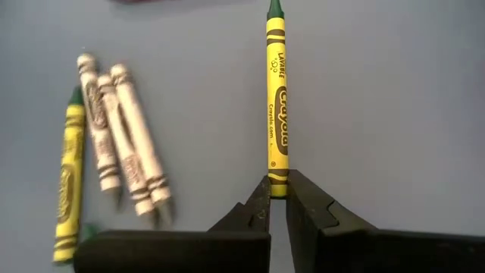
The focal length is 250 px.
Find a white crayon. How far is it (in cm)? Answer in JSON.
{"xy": [107, 166], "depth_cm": 12.6}
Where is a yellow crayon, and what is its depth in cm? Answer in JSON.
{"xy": [71, 167], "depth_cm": 12.8}
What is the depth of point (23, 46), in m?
0.154
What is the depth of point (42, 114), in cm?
14.3
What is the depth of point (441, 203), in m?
0.114
